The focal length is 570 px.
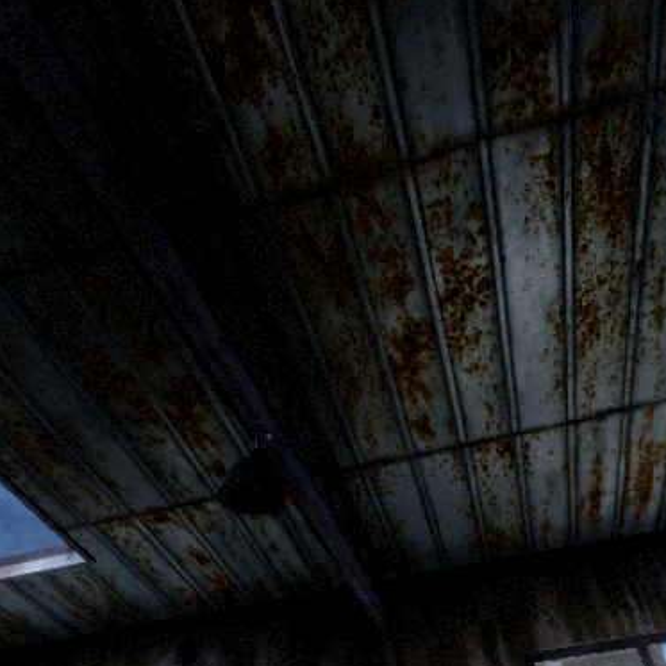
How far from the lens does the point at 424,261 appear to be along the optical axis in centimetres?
398

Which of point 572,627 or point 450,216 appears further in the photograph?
point 572,627

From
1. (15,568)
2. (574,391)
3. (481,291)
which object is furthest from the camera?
(15,568)

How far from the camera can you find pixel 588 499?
5764 mm

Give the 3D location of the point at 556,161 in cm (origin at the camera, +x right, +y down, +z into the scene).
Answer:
(139, -105, 358)

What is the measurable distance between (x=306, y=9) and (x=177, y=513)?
458 centimetres

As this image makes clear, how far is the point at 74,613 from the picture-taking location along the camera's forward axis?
269 inches

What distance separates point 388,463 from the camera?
5.30 meters

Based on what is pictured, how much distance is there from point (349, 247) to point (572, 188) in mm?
1477

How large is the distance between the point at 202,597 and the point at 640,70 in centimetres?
664

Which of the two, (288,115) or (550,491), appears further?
(550,491)

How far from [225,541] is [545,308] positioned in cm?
404

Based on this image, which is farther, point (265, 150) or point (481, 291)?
point (481, 291)

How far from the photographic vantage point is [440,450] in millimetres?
5215

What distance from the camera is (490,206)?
3745mm

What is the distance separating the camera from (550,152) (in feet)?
11.6

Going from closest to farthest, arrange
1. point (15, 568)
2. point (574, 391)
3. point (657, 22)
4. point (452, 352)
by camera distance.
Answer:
point (657, 22) → point (452, 352) → point (574, 391) → point (15, 568)

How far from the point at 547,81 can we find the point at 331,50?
1230 millimetres

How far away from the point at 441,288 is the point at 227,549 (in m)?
3.83

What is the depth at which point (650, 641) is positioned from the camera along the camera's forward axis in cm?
551

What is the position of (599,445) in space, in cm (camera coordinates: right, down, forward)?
(249, 106, 525)

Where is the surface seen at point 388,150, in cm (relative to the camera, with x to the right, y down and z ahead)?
(34, -109, 350)

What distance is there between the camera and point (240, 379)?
10.5ft
